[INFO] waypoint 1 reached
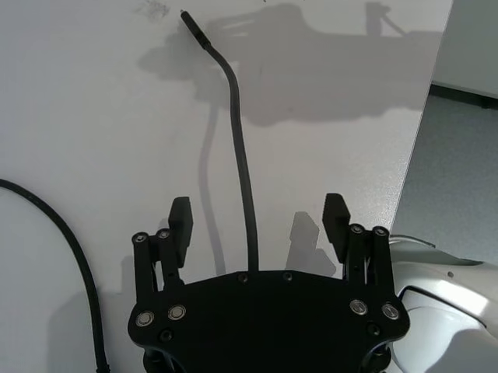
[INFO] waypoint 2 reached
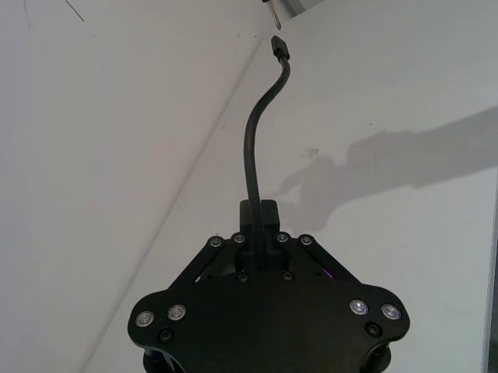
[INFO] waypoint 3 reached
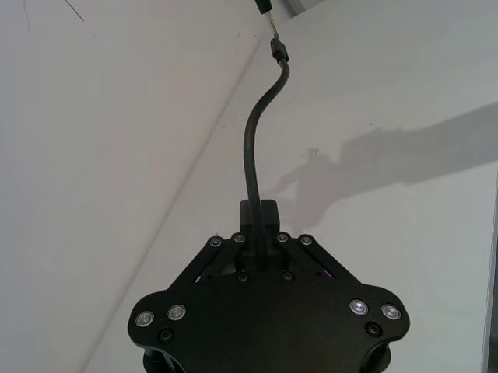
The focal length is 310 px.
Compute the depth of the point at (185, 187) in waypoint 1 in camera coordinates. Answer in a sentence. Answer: The point at (185, 187) in waypoint 1 is at a depth of 19.4 cm.
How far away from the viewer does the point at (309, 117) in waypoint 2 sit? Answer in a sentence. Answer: The point at (309, 117) in waypoint 2 appears at a camera distance of 47.6 cm.
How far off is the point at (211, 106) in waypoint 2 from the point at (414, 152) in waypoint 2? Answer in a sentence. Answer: As the crow flies, the point at (414, 152) in waypoint 2 to the point at (211, 106) in waypoint 2 is 48.7 cm.
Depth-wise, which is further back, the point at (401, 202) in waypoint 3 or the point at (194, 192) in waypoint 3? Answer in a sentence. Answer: Between the point at (194, 192) in waypoint 3 and the point at (401, 202) in waypoint 3, the one that lies farther from the camera is the point at (194, 192) in waypoint 3.
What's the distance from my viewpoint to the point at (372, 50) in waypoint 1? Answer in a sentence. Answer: The depth of the point at (372, 50) in waypoint 1 is 21.4 cm.
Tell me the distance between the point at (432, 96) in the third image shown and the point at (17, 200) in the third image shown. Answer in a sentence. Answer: distance from the point at (432, 96) in the third image shown to the point at (17, 200) in the third image shown is roughly 56.2 cm
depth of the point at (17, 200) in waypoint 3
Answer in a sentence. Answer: The distance from the camera to the point at (17, 200) in waypoint 3 is 43.8 cm.
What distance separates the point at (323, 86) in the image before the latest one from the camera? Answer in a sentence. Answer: From the lens, the point at (323, 86) in the image before the latest one is about 49.7 cm away.
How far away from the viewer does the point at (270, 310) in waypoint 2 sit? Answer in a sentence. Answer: Looking through the camera, the point at (270, 310) in waypoint 2 is about 10.0 cm away.
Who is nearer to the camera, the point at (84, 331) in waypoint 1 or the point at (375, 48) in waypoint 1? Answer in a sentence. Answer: Comparing how far the point at (84, 331) in waypoint 1 and the point at (375, 48) in waypoint 1 are from the camera, the nearer is the point at (84, 331) in waypoint 1.
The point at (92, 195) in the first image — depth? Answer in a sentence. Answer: From where the picture was taken, the point at (92, 195) in the first image is about 19.6 cm away.
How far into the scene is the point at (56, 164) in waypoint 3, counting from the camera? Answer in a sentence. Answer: The image puts the point at (56, 164) in waypoint 3 at a depth of 47.4 cm.
